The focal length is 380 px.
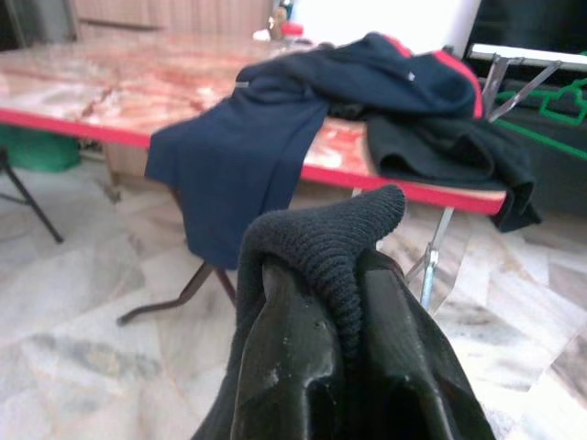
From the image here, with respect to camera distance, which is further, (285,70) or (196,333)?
(196,333)

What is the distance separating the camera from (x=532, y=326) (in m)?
1.184

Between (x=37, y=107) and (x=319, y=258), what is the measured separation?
1.954 feet

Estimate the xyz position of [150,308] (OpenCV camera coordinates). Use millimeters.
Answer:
(-394, 235, 1010)

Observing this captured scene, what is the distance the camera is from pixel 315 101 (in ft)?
1.781

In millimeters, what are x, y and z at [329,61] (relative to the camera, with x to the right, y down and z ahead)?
(51, -238, 547)

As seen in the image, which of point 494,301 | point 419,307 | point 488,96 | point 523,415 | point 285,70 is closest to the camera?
point 419,307

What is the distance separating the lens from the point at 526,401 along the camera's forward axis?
96.3 centimetres

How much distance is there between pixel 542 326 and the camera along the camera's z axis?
46.79 inches

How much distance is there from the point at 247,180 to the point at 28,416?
0.840 meters

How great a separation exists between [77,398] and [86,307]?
0.290 meters

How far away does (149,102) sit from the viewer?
55.8 centimetres

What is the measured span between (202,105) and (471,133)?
1.239ft

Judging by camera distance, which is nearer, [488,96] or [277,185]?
[277,185]

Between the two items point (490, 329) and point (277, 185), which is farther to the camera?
point (490, 329)

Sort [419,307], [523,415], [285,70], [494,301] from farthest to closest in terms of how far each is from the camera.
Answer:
1. [494,301]
2. [523,415]
3. [285,70]
4. [419,307]

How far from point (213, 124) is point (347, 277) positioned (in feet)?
1.404

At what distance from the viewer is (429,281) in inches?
37.62

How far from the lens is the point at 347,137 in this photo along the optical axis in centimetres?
48.8

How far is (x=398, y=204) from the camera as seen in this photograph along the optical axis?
0.099 metres

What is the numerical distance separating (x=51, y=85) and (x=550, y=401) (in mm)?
1324

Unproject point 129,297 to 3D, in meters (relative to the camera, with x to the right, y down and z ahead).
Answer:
(-0.506, 0.230, 1.132)

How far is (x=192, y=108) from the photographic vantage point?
550mm
